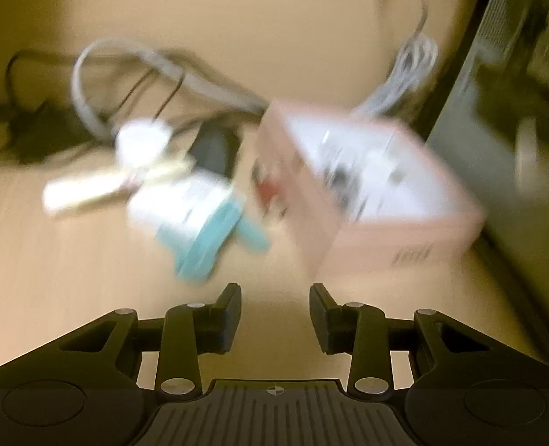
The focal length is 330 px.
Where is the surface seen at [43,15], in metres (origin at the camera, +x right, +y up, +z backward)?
(-0.261, 0.232, -0.241)

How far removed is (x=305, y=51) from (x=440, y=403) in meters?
0.418

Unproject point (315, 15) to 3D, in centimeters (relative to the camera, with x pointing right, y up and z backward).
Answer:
(5.3, 26.0, -34.8)

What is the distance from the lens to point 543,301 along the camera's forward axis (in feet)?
0.843

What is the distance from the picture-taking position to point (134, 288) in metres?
0.213

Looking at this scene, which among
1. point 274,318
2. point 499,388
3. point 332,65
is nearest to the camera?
point 499,388

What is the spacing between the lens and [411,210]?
0.373 metres

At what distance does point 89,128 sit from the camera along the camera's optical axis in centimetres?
28.3

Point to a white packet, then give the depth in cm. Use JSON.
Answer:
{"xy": [176, 207], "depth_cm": 24.8}

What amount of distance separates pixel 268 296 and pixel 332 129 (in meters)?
0.245

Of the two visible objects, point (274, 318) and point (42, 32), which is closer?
point (274, 318)

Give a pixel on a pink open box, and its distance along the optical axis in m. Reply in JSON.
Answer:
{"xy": [378, 229], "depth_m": 0.240}

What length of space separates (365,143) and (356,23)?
0.168 m

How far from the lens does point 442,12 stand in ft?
1.221

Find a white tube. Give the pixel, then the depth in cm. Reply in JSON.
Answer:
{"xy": [84, 194], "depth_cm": 23.0}

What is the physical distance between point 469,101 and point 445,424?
19.42 inches

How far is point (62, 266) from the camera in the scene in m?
0.203

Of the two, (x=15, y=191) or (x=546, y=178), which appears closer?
(x=15, y=191)

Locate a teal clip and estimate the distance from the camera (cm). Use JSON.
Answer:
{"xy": [211, 242], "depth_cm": 22.6}

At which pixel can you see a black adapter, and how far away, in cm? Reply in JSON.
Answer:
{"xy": [211, 150], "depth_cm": 31.1}

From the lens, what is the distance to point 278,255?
27.6 cm

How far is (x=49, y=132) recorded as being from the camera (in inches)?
10.79

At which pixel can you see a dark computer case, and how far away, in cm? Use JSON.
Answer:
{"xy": [537, 141], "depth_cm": 29.2}
